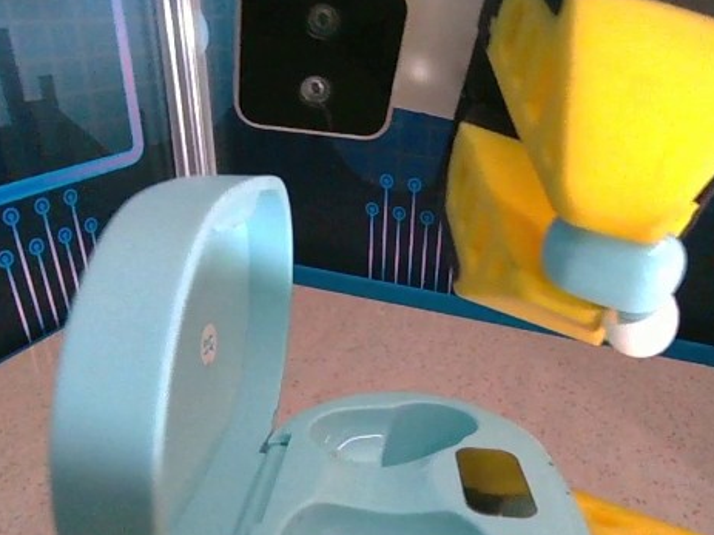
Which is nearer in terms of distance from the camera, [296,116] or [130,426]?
[130,426]

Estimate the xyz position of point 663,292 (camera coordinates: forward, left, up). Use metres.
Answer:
(0.083, -0.044, -0.003)

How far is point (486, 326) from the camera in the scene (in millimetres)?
672

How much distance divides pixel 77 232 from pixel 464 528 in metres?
0.72

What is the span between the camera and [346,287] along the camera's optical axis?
0.80 m

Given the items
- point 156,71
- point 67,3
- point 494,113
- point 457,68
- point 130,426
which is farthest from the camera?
point 156,71

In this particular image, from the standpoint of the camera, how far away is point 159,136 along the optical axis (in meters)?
0.79

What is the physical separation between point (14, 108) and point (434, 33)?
1.884 feet

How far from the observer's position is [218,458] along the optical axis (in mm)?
79

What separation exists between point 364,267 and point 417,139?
187 millimetres

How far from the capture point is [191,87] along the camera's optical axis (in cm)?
78.5

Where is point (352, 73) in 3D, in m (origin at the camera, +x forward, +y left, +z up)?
(0.159, 0.001, 0.050)

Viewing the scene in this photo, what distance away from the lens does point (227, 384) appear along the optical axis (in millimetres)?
85

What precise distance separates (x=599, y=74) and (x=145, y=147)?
0.76 m

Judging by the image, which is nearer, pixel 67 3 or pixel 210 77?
pixel 67 3

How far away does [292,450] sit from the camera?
0.07m

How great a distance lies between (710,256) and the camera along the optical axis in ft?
2.02

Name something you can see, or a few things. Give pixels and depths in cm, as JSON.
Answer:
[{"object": "light blue earbud", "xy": [612, 267], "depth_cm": 8.3}]
